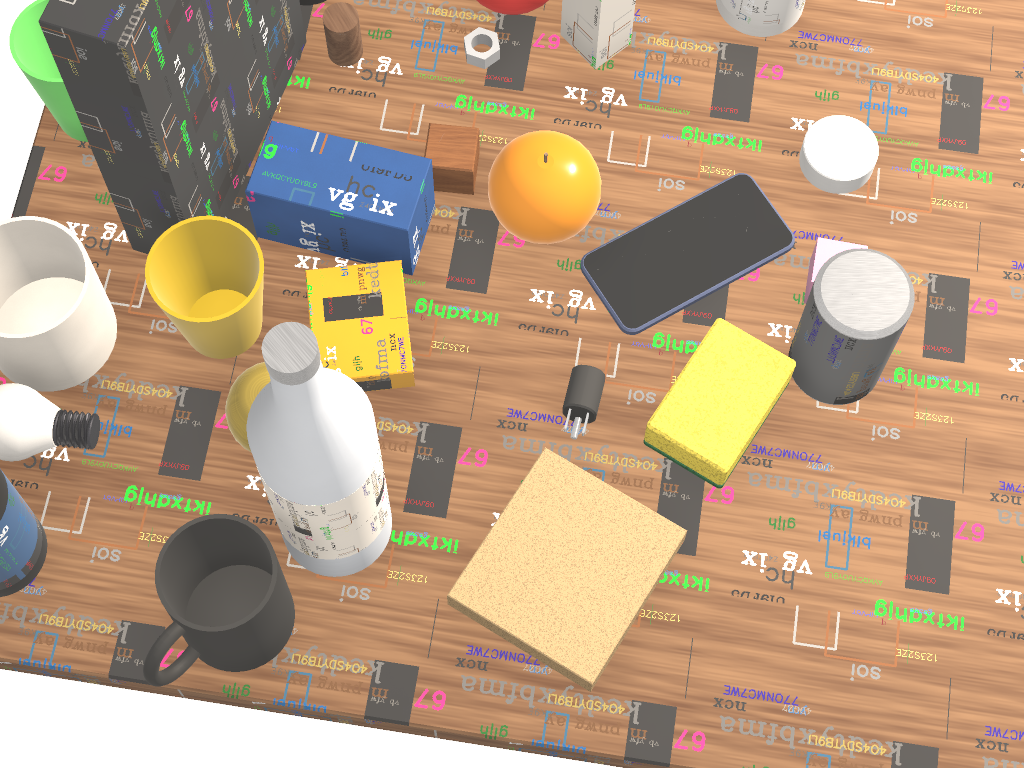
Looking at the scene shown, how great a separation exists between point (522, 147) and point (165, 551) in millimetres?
382

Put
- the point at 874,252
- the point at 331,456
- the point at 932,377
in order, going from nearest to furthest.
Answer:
the point at 331,456 < the point at 874,252 < the point at 932,377

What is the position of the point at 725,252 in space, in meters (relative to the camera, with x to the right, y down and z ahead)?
(0.155, -0.096, 1.318)

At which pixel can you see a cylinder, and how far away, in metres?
[343,34], 1.347 metres

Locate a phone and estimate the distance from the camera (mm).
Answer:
[686, 253], 1318 mm

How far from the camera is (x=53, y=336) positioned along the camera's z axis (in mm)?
1209

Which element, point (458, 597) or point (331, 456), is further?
point (458, 597)

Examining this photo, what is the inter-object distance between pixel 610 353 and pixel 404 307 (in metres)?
0.151

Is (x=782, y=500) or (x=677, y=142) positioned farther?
(x=677, y=142)

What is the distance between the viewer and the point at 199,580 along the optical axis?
1.221 metres

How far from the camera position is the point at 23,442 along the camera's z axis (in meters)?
1.225

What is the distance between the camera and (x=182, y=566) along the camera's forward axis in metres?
1.175

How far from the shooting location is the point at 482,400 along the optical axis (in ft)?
4.204

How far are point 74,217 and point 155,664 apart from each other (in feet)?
1.242

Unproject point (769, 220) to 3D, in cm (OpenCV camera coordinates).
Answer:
(18.9, -12.0, 132.9)

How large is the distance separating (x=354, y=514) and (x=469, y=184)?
311mm

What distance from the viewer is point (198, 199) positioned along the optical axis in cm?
125.9

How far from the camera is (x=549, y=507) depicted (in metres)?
1.227

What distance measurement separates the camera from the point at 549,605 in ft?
3.938
